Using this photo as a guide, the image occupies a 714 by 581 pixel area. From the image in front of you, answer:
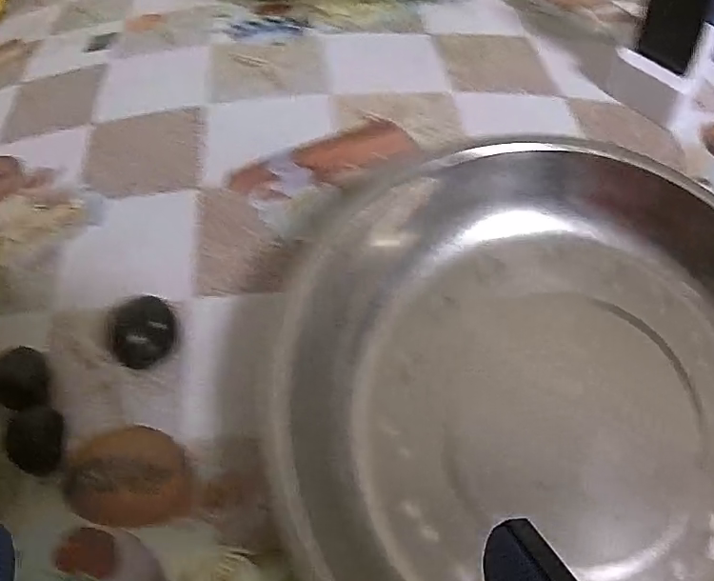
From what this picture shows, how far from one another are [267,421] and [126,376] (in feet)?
0.25

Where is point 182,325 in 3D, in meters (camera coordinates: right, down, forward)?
(-0.071, 0.014, 0.229)

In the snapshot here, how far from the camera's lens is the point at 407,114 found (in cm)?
29.7

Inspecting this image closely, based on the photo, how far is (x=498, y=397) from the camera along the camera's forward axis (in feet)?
0.70

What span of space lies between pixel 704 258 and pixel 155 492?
0.827ft

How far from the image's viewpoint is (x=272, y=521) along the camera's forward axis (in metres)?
0.19

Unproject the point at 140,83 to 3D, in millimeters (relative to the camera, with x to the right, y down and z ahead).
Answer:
(-123, -127, 316)

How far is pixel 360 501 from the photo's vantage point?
185mm

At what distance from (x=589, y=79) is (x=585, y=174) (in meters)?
0.12

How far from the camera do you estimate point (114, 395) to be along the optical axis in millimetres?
212

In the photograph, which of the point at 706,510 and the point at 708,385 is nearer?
the point at 706,510

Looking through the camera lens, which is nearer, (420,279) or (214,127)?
(420,279)

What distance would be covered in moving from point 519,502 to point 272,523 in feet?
0.28

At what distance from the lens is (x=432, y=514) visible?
0.617ft

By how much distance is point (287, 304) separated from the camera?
0.20 metres

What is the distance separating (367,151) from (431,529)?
0.579 feet

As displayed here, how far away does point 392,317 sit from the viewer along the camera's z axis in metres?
0.23

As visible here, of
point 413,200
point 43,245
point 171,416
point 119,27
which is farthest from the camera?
point 119,27

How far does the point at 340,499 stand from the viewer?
180 millimetres

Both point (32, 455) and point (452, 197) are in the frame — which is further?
point (452, 197)

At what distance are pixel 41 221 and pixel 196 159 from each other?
8.5cm

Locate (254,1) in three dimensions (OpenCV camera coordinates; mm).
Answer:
(-62, -202, 366)

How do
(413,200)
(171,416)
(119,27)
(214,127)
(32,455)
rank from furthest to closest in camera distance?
(119,27) → (214,127) → (413,200) → (171,416) → (32,455)
